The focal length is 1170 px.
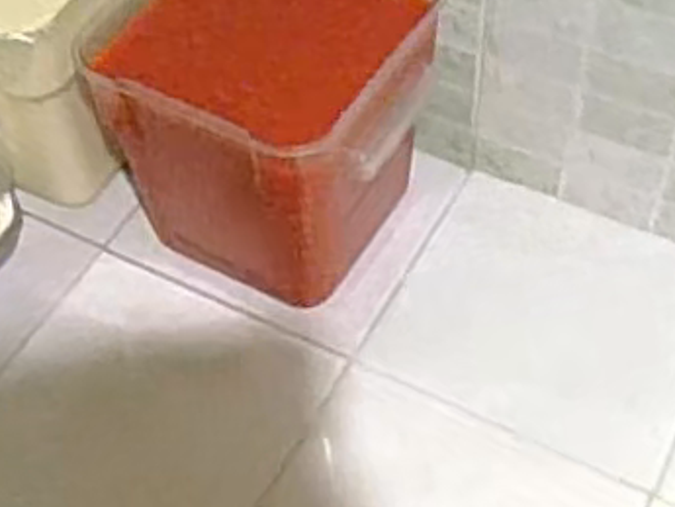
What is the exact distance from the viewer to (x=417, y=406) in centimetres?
73.4

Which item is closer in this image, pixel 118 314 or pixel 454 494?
pixel 454 494

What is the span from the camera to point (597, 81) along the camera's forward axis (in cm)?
73.5

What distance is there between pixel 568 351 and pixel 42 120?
379mm

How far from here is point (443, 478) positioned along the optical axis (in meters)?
0.71

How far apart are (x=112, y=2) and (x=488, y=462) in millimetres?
364

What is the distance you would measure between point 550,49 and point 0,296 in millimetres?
407

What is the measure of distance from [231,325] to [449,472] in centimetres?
17.5

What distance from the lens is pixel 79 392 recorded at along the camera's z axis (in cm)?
75.2

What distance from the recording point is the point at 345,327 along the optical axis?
30.19 inches

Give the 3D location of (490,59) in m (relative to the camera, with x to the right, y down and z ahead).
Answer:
(0.100, -0.128, 0.768)

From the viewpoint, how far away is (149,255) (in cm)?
81.7

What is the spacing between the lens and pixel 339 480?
0.71 m

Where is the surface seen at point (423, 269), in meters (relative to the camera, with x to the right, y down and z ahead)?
(0.058, 0.010, 0.790)

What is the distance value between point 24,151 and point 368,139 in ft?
0.88

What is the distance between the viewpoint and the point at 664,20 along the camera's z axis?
0.67 metres

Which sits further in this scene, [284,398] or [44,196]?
[44,196]

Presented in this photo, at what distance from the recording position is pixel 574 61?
2.405 ft

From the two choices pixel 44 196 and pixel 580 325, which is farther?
pixel 44 196

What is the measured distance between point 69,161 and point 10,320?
118mm

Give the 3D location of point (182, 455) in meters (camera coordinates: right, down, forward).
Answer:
(-0.095, 0.124, 0.717)
